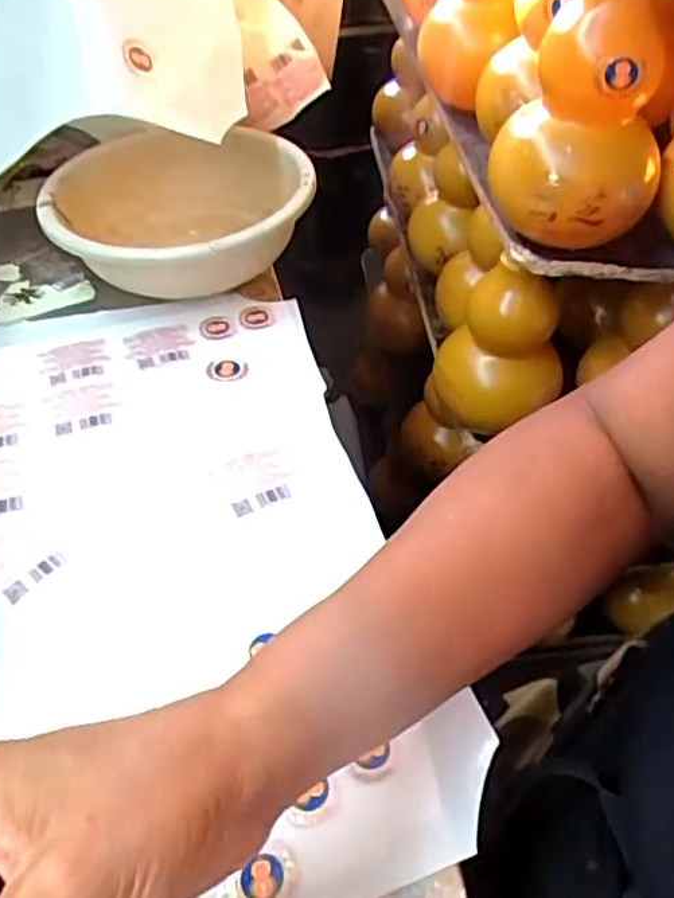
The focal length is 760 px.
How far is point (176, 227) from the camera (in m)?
0.541
